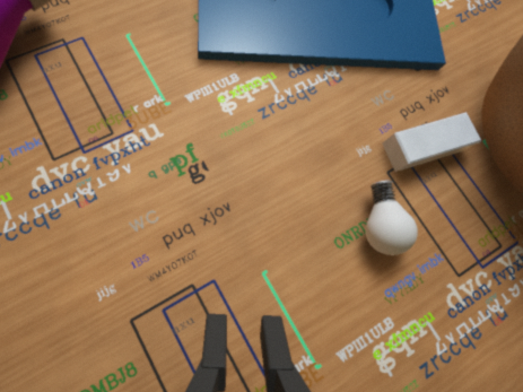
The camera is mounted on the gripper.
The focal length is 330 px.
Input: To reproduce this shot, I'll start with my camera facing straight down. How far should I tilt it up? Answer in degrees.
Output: 18 degrees
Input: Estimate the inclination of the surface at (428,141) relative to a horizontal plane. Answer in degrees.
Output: 0 degrees
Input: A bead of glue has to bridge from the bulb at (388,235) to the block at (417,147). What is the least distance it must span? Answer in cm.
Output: 1.8 centimeters
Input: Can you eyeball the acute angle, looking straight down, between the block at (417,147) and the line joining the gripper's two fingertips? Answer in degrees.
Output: 20 degrees
